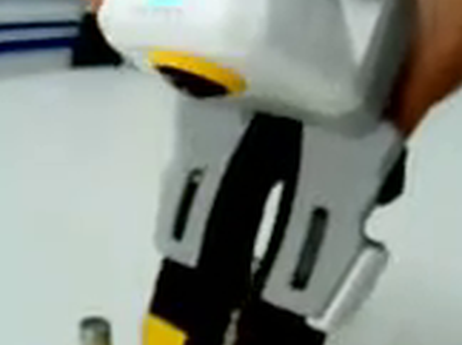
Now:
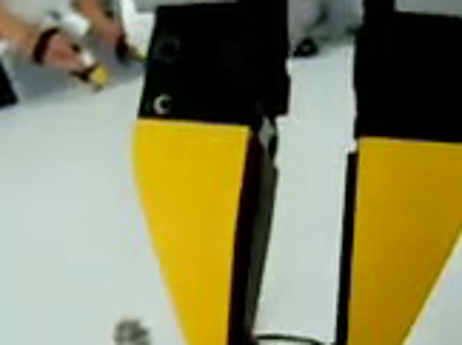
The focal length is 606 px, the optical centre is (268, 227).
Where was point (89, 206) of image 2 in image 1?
hidden
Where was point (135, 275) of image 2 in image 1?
hidden
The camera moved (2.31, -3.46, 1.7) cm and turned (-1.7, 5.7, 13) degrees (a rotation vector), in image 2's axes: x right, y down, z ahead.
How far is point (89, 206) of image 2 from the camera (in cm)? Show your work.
In image 1: hidden, so can't triangulate
Estimated depth ≈ 58.3 cm
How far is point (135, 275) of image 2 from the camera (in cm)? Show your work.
In image 1: hidden, so can't triangulate
Estimated depth ≈ 43.0 cm
